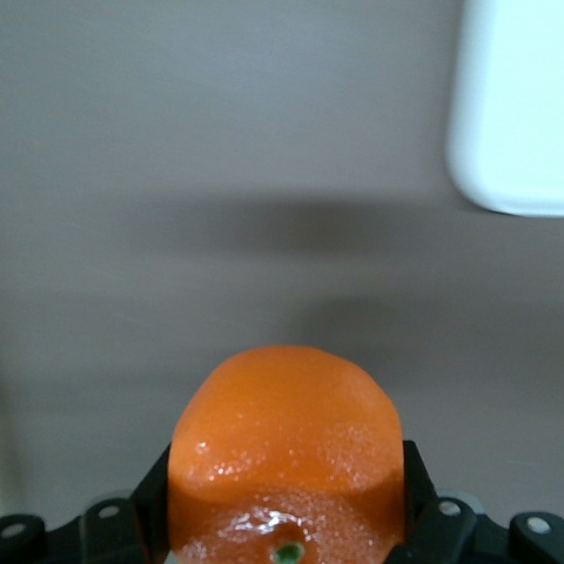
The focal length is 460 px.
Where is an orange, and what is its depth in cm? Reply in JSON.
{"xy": [287, 457], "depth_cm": 11.5}
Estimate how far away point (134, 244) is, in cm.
25.0
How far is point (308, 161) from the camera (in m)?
0.24
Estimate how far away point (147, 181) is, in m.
0.24
